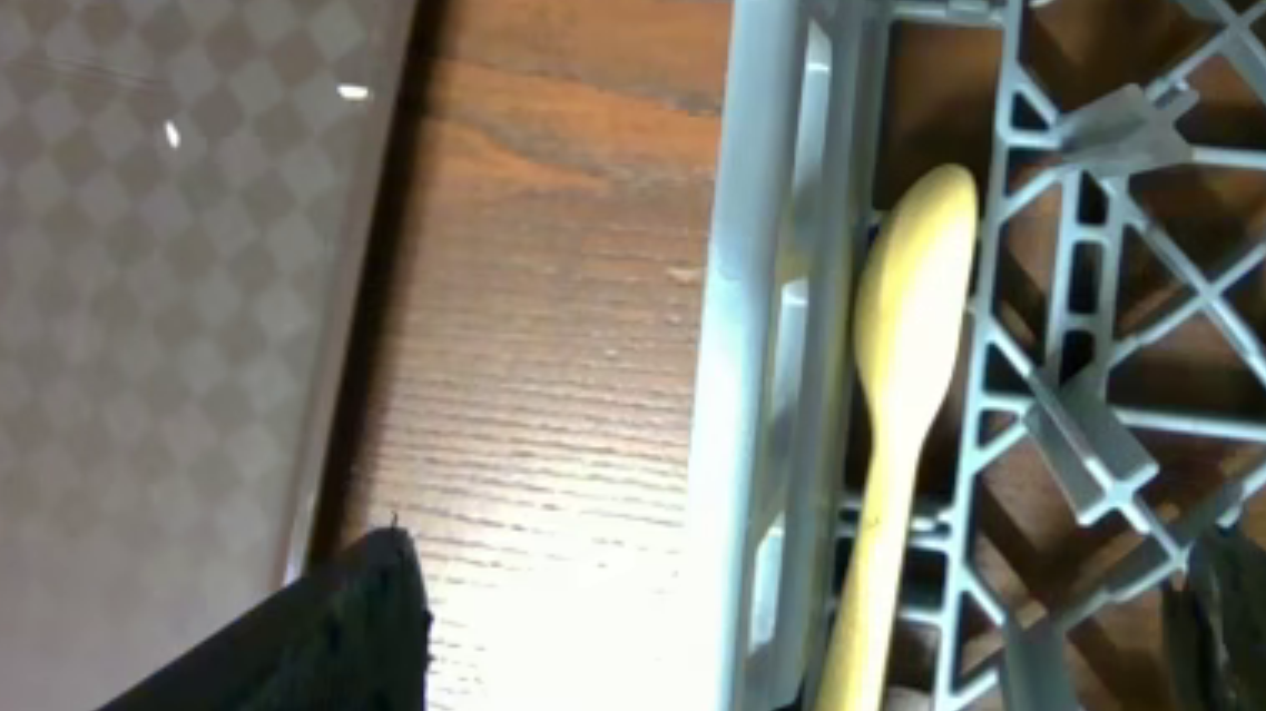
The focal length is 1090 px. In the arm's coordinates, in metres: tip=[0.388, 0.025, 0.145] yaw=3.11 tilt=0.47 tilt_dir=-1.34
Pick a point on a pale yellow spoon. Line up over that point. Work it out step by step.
Pale yellow spoon: pixel (910, 298)
Where the gripper would land: (866, 415)
Offset right in the picture: about 0.008 m
Offset up in the picture: about 0.023 m
Picture right, in the arm's axes = (cos(yaw), sin(yaw)) = (cos(3.11), sin(3.11)) = (-1.000, 0.032)
Picture up, in the arm's axes = (-sin(yaw), cos(yaw)) = (-0.032, -1.000)
Move = offset right * picture right + offset up * picture up = 0.008 * (-1.000, 0.032) + 0.023 * (-0.032, -1.000) = (-0.009, -0.023) m
Target = tip + move = (0.388, 0.025) + (-0.009, -0.023) = (0.379, 0.002) m
Length of the move = sqrt((-0.009)^2 + (-0.023)^2) = 0.025 m
Lined up before moving (within 0.02 m)? 0.025 >= 0.02, so no
